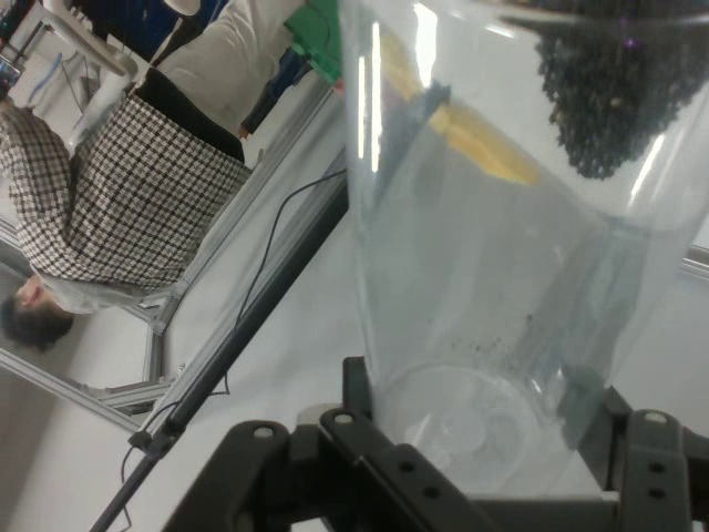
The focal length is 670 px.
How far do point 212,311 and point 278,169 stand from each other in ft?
1.89

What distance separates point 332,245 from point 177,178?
1.447 feet

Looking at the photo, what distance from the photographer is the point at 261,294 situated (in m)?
0.70

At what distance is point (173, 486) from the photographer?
1.46 metres

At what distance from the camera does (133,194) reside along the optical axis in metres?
1.27

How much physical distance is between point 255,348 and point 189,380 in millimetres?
816

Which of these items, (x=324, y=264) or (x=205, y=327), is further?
(x=205, y=327)

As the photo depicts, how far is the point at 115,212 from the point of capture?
1.27m

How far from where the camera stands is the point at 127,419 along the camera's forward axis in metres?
1.71

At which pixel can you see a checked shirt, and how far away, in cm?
(123,188), 125.8 cm

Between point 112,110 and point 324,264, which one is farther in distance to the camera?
point 324,264

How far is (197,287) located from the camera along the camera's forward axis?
2.20 meters

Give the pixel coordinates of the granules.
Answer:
[603, 89]

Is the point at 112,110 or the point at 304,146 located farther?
the point at 304,146

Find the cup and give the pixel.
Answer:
(499, 254)

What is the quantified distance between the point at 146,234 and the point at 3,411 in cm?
162.3

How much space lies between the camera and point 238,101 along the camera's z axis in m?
1.36

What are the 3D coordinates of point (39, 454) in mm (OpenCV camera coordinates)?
(-1001, 604, 2147)

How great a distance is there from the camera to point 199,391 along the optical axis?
0.73 meters

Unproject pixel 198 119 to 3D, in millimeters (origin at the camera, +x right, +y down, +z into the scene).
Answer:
(-297, -278, 1281)
